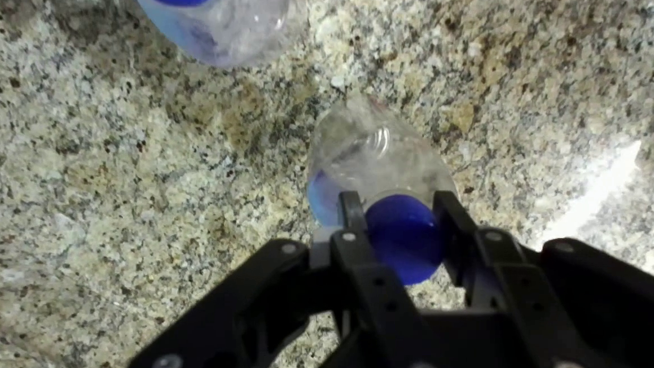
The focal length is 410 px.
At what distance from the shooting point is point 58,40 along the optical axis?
0.32 metres

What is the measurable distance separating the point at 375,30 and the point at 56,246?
1.084 feet

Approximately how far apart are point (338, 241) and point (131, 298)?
0.33 m

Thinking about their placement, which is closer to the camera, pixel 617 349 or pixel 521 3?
pixel 617 349

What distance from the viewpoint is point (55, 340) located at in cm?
31.9

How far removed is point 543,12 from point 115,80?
330mm

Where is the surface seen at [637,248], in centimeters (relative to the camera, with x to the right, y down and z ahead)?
(26.6, 5.5, 35.5)

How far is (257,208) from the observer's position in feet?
1.16

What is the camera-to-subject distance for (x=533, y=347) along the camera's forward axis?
75 millimetres

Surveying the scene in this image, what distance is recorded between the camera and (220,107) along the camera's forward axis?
0.33 meters

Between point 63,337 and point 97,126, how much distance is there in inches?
6.66

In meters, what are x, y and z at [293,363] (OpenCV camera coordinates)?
(-0.032, 0.172, 0.396)

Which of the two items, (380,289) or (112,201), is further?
(112,201)

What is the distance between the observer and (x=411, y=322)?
82mm

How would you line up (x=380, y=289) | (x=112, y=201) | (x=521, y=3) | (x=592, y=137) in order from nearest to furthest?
1. (x=380, y=289)
2. (x=521, y=3)
3. (x=592, y=137)
4. (x=112, y=201)

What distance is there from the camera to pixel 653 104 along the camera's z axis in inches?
12.70

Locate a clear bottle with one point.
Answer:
(382, 153)

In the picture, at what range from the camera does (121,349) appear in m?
0.35

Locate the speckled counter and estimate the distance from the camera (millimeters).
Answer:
[102, 215], 358 millimeters
